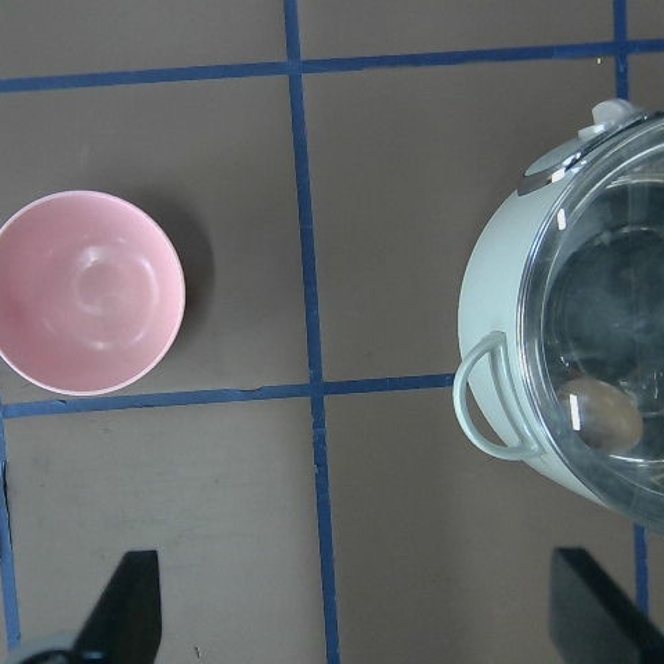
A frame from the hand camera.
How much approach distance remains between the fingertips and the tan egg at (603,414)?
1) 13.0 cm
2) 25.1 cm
2

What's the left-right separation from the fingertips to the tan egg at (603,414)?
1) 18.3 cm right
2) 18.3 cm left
1

